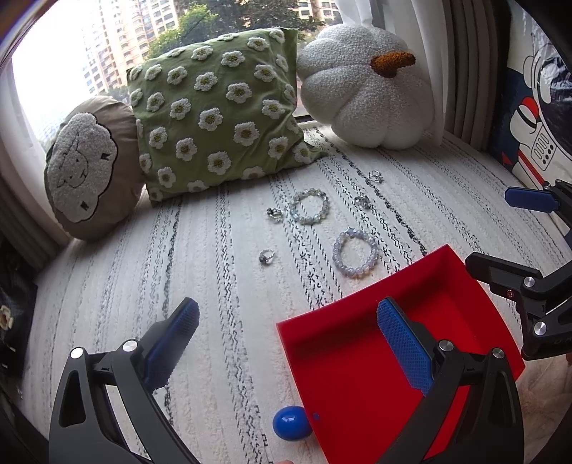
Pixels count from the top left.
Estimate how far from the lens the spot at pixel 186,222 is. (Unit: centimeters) Roughly 38.0 cm from the viewpoint.
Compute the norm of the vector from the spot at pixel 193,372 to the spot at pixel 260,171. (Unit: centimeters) My estimate is 35.5 cm.
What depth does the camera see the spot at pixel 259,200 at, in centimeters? Close to 38.3 cm.
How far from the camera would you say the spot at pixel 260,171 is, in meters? Depth: 0.408 m.
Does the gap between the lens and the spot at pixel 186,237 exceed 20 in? No.
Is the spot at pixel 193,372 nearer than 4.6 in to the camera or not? No.
